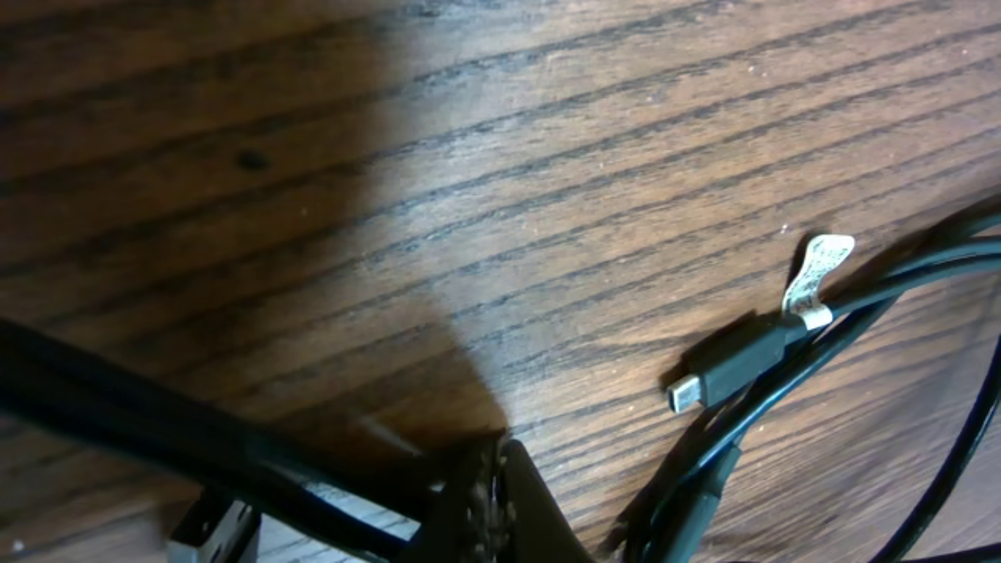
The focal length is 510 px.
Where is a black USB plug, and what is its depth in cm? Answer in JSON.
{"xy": [742, 351], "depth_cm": 10.5}
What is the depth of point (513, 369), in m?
0.090
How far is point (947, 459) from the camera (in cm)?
17.8
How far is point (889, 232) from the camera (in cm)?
11.5
